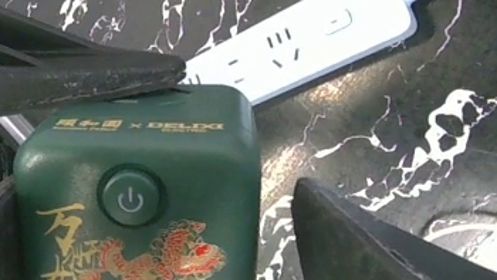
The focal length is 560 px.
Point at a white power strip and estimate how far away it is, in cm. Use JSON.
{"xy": [359, 16], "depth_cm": 31.6}
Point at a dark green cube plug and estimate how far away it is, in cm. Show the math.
Pixel: (139, 188)
Edges: (20, 221), (257, 221)
Size in the image = 257 - 20 = 237 px
Actual size ~ 5.4 cm
Distance = focal length * actual size / size in the image = 560 * 5.4 / 237 = 12.8 cm
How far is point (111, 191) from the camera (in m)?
0.121
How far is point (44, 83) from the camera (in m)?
0.144
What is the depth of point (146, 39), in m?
0.438
